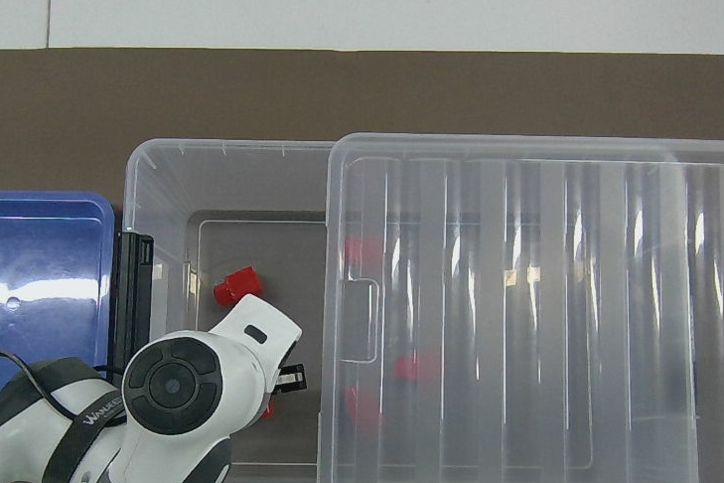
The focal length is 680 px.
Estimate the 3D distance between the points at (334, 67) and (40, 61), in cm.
38.7
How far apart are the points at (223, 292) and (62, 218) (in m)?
0.238
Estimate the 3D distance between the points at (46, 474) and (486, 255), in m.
0.453
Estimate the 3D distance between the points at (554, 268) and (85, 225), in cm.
57.4
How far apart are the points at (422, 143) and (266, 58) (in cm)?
31.0
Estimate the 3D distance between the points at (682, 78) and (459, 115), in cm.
29.7
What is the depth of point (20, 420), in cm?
49.5
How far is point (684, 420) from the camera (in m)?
0.671
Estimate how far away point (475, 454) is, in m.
0.669
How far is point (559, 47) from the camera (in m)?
0.901
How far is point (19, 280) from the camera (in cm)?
85.6
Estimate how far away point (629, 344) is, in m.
0.675
